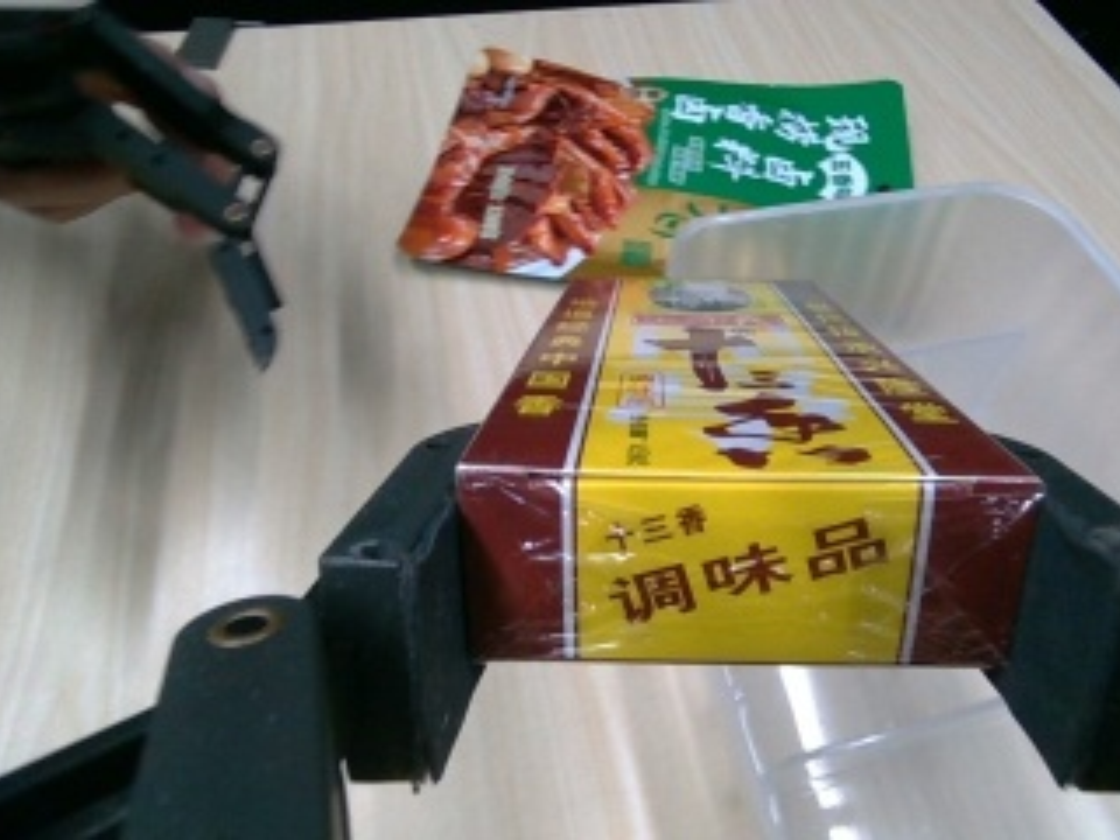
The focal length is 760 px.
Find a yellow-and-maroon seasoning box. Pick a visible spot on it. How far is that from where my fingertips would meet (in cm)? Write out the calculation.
Where the fingertips would meet: at (707, 464), depth ~ 11.2 cm
Yellow-and-maroon seasoning box: at (736, 498), depth ~ 7.7 cm
Forward = object depth - fingertip depth = 7.7 - 11.2 = -3.5 cm
Right of the fingertips ~ 0.0 cm
Down from the fingertips ~ 0.1 cm
Straight-line distance = sqrt(forward**2 + right**2 + down**2) = sqrt((-3.5)**2 + 0.0**2 + 0.1**2) = 3.5 cm
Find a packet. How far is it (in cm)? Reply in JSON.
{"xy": [589, 159], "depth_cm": 36.0}
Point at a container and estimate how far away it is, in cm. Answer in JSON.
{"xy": [964, 271], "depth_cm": 26.1}
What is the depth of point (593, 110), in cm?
38.2
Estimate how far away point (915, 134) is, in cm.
41.2
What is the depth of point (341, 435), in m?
0.281
